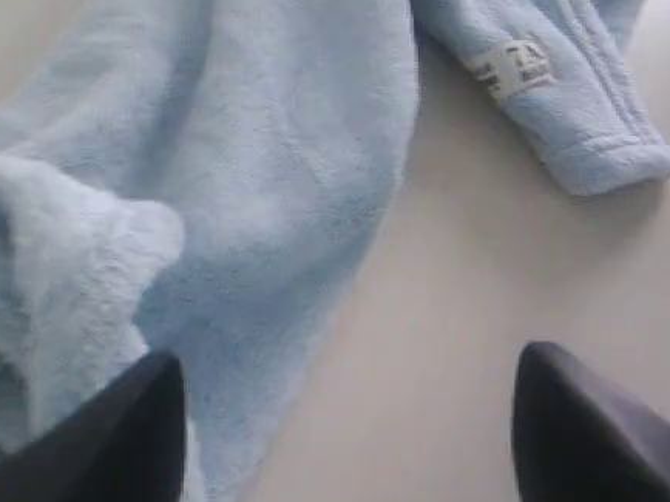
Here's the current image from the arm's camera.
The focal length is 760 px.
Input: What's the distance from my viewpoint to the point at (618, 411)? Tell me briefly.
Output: Relative to the camera, the point at (618, 411) sits at a depth of 3.7 in.
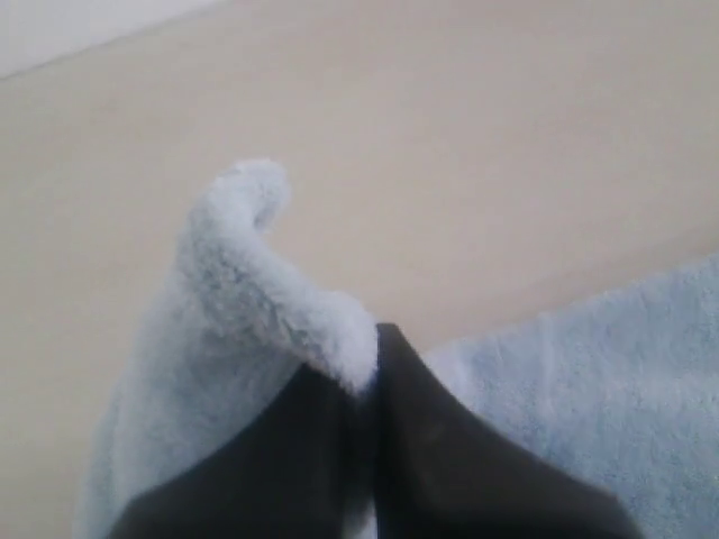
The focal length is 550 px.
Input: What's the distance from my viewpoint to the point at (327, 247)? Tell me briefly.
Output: Relative to the camera, the point at (327, 247) sits at a depth of 12.8 in.
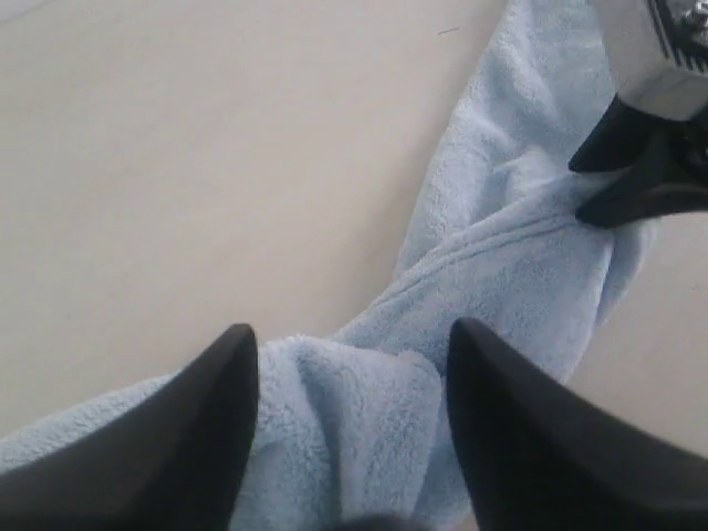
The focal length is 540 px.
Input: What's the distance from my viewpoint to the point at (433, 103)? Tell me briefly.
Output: Relative to the camera, the point at (433, 103) sits at a depth of 14.5 in.
